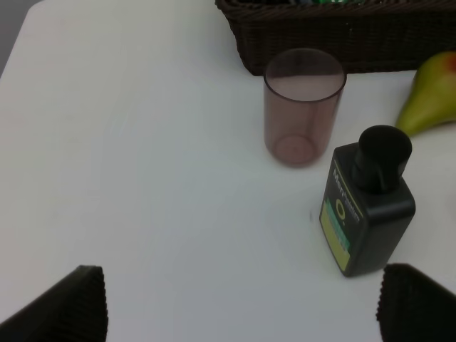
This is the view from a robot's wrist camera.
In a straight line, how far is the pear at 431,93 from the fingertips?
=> 34.5 cm
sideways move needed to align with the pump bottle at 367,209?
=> 8.1 cm to the right
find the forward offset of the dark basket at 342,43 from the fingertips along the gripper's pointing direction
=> 35.0 cm
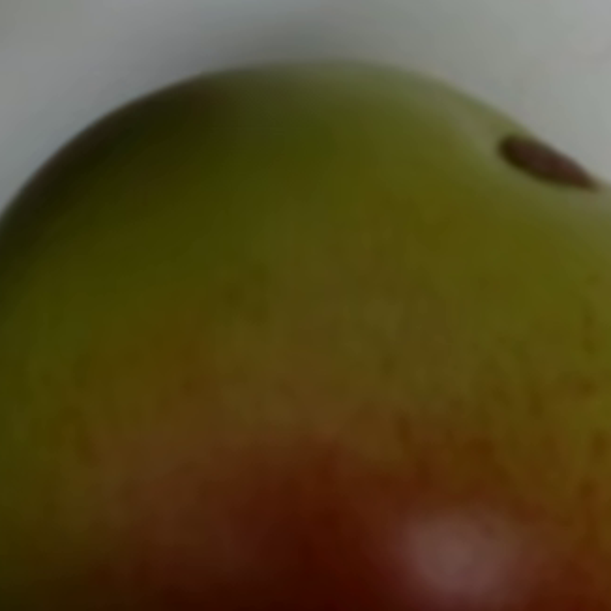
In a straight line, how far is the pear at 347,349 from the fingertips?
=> 5.2 cm
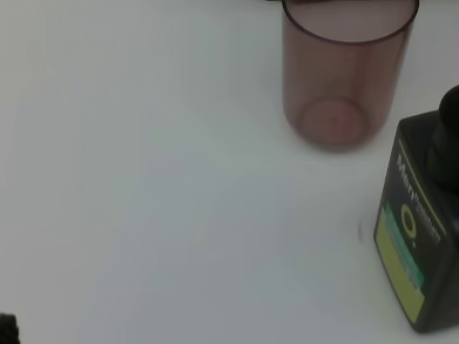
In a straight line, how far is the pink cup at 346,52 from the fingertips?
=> 23.4 cm
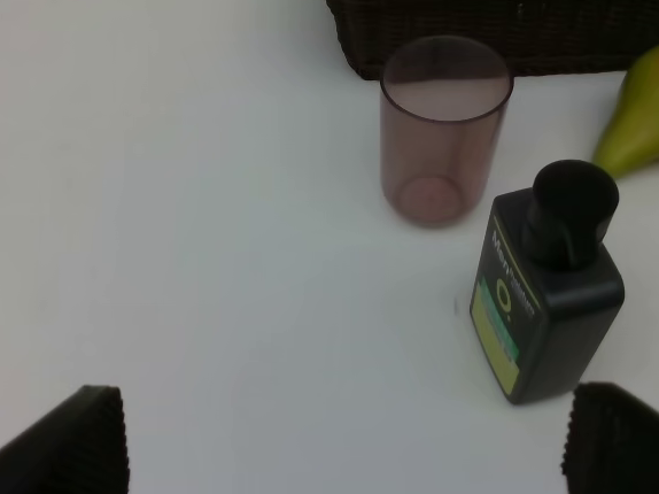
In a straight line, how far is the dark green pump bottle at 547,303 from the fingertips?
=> 16.6 cm
